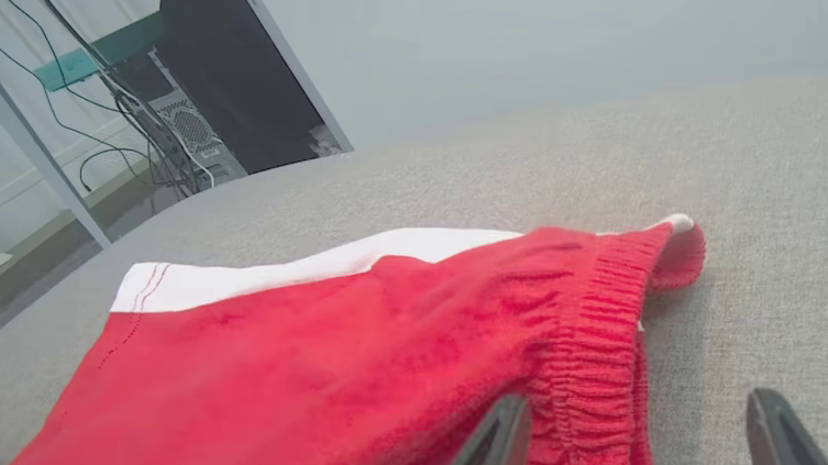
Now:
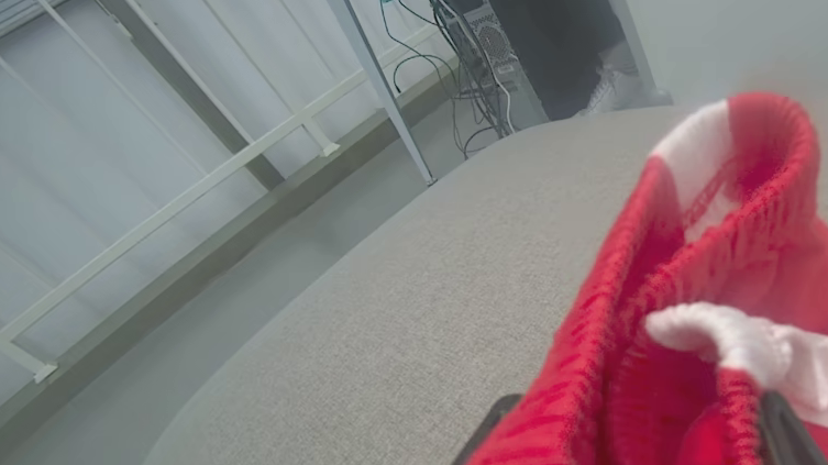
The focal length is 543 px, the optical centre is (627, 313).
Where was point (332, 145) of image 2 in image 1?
[2, 256]
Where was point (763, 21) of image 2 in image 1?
[435, 86]
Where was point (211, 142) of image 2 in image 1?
out of view
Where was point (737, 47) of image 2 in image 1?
[419, 110]
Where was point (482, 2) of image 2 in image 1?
[172, 88]
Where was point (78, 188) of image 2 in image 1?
out of view
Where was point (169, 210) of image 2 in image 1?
out of view
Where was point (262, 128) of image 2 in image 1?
out of view
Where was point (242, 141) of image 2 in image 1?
out of view
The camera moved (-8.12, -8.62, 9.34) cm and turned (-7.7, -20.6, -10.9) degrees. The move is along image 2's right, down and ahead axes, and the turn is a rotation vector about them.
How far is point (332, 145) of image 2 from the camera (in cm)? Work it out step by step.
In image 1: (2, 256)
Lens distortion: too large to triangulate
Depth by eye ≈ 158.1 cm
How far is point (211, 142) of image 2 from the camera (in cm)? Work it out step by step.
In image 1: out of view, so can't triangulate
Depth by eye ≈ 144.3 cm
